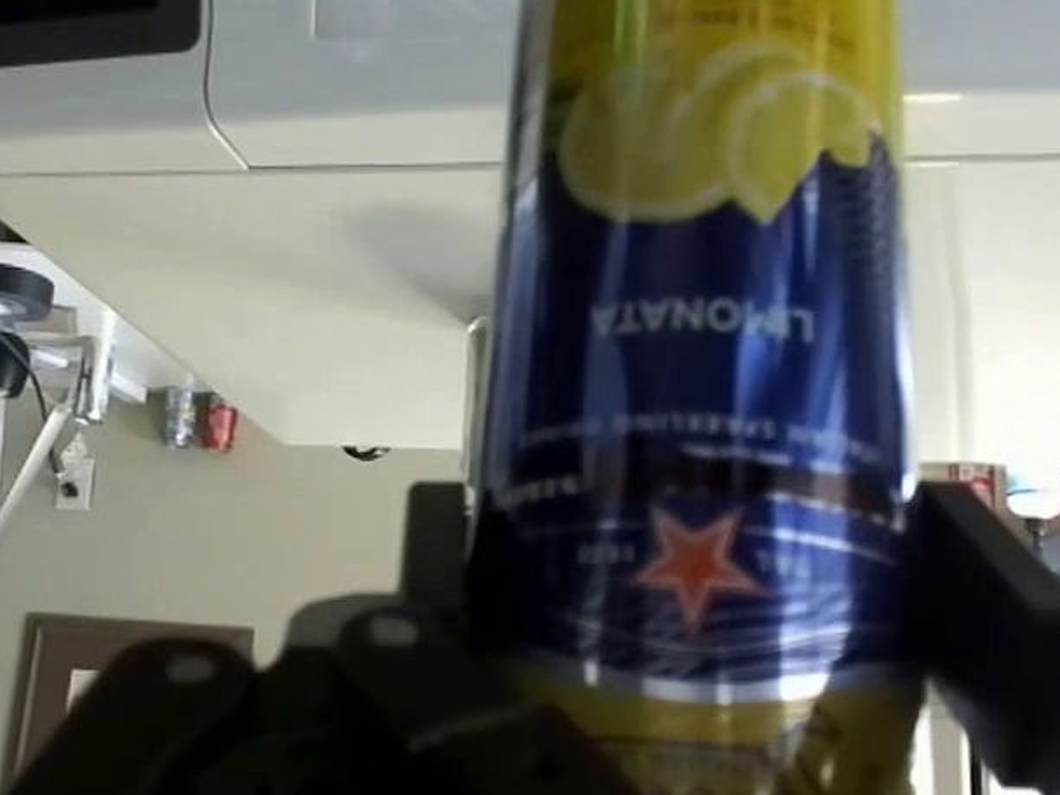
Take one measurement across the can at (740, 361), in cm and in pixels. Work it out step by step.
Physical size ~ 5.0 cm
Opposite edges: (488, 361), (907, 361)
Size in the image = 907 - 488 = 419 px
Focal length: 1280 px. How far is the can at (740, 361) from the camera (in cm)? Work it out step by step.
Depth = focal length * physical size / size in the image = 1280 * 5.0 / 419 = 15.3 cm
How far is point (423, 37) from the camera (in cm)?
33.7
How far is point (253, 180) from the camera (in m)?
0.38
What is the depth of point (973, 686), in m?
0.14
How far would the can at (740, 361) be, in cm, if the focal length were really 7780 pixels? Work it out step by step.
Depth = focal length * physical size / size in the image = 7780 * 5.0 / 419 = 92.8 cm
